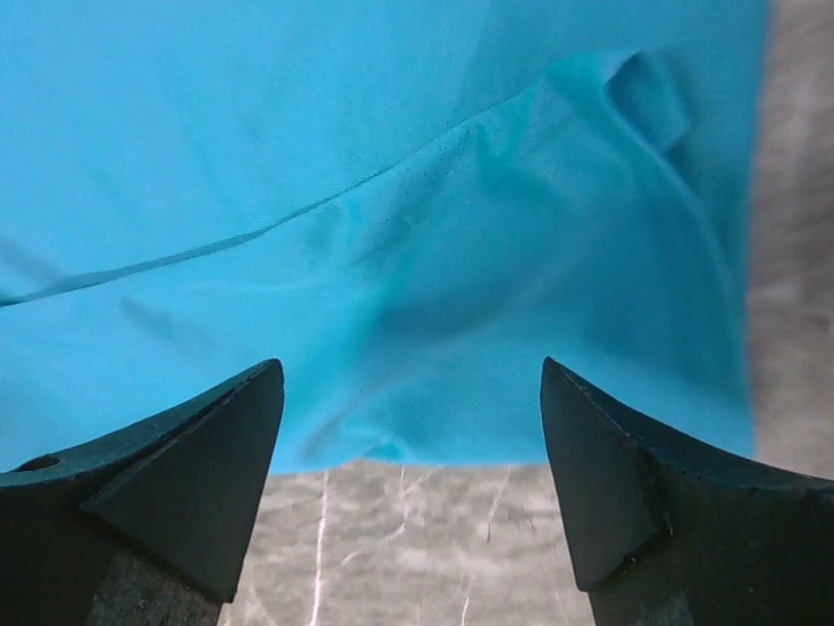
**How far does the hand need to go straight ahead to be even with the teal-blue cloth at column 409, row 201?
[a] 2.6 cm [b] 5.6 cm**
[b] 5.6 cm

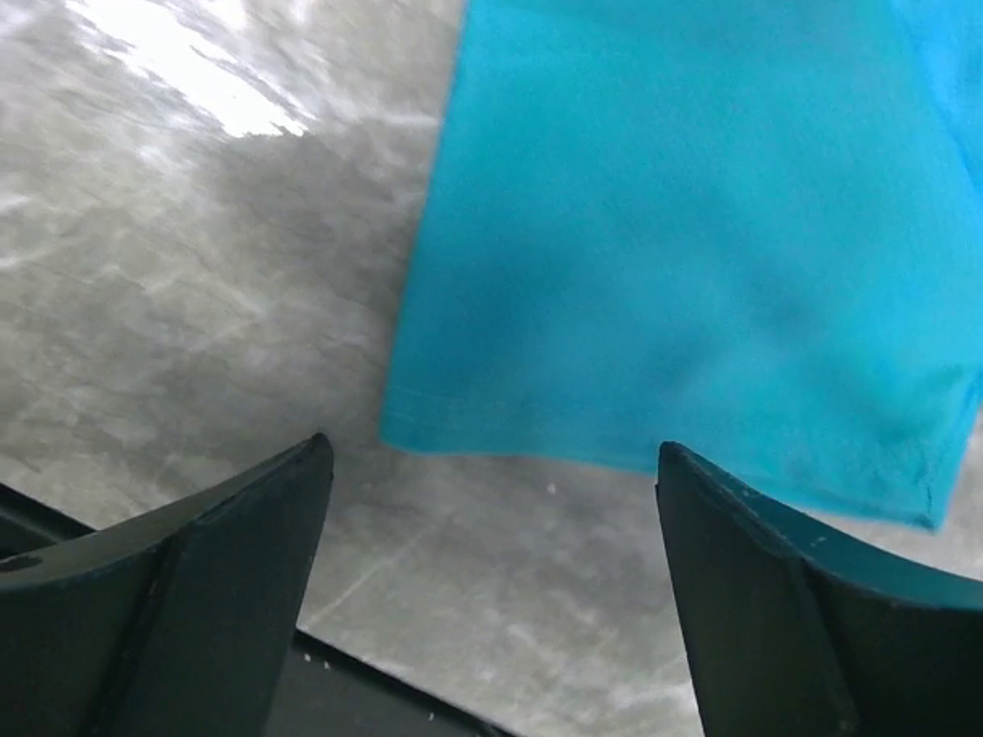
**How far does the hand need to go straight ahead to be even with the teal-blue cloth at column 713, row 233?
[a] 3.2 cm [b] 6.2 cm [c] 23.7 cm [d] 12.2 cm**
[a] 3.2 cm

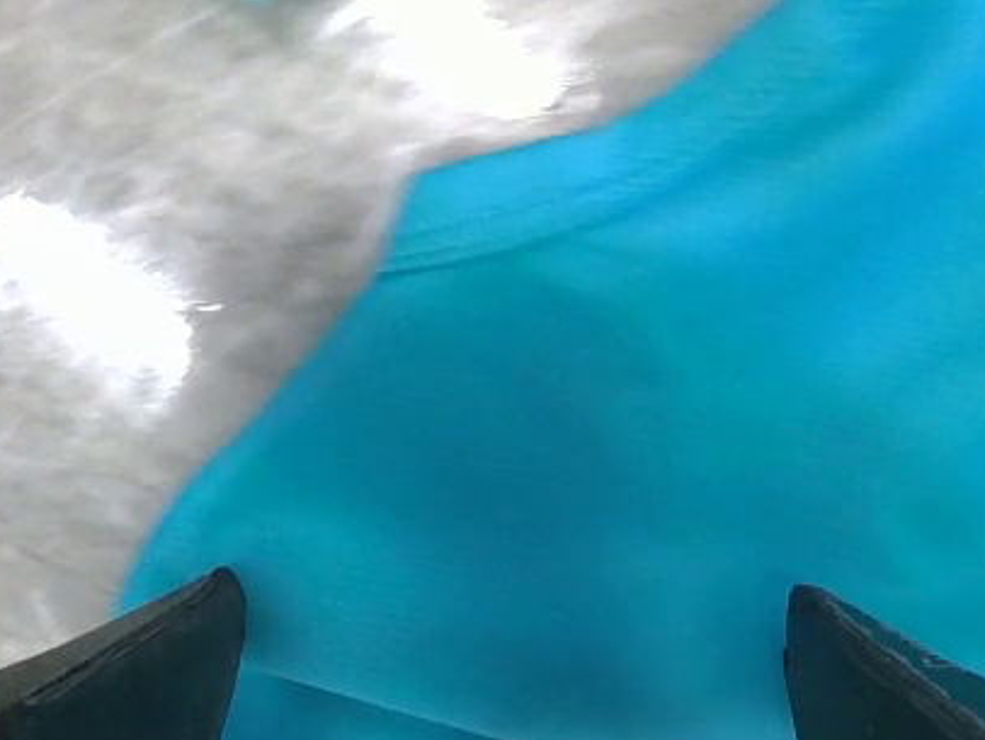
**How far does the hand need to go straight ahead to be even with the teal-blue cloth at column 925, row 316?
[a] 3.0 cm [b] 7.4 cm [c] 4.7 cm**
[c] 4.7 cm

